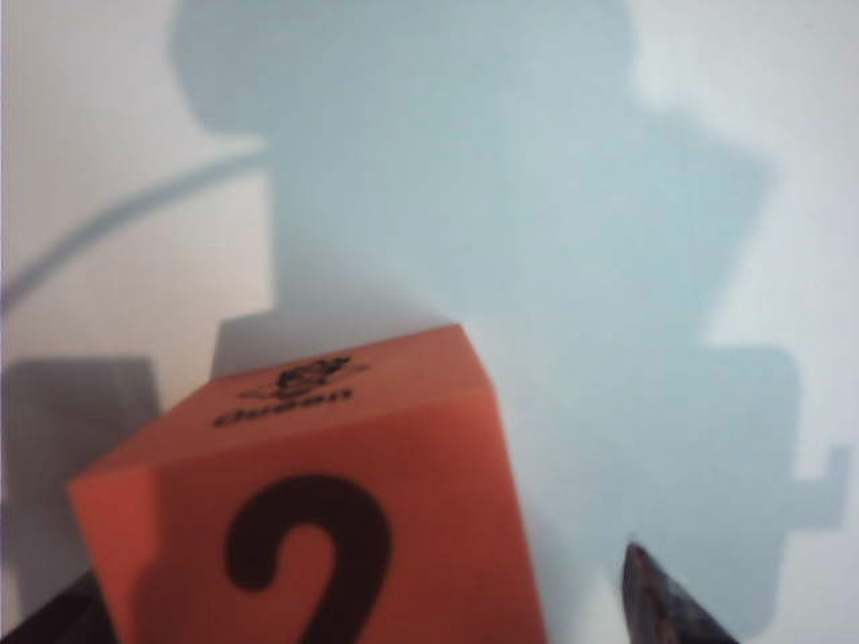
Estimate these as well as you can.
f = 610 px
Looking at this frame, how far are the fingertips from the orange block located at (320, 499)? Estimated at 1.2 in.
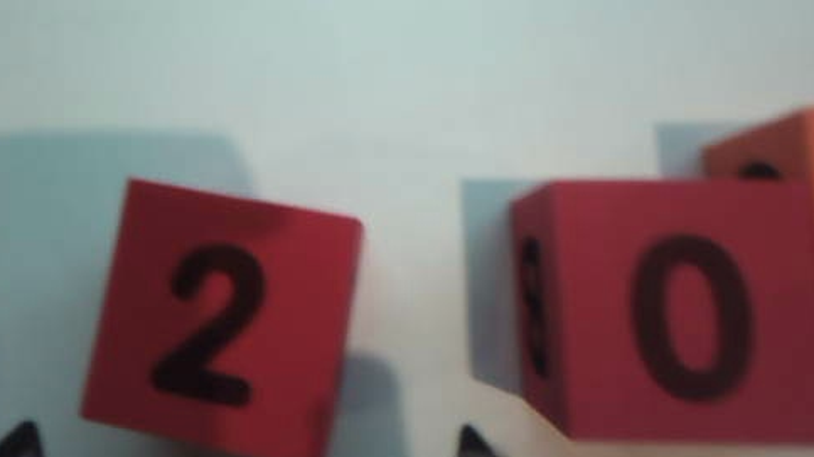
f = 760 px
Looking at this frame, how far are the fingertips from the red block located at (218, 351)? Estimated at 2.5 in.
